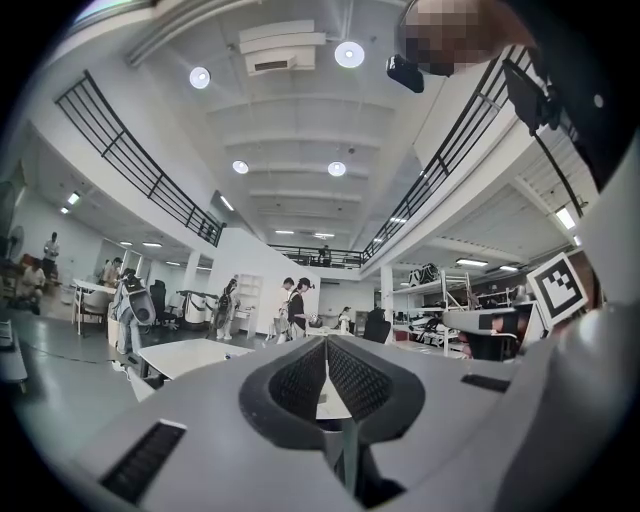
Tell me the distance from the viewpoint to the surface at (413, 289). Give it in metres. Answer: Its depth is about 2.590 metres.
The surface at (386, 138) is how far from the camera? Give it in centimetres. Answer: It's roughly 380.5 centimetres from the lens.
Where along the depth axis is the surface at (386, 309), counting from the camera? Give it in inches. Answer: The camera is 139.3 inches from the surface at (386, 309).
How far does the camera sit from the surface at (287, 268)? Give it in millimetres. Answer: It's about 4899 millimetres away.
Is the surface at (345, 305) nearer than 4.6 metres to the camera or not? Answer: No
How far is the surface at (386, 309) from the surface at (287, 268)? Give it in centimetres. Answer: Around 322.5 centimetres.
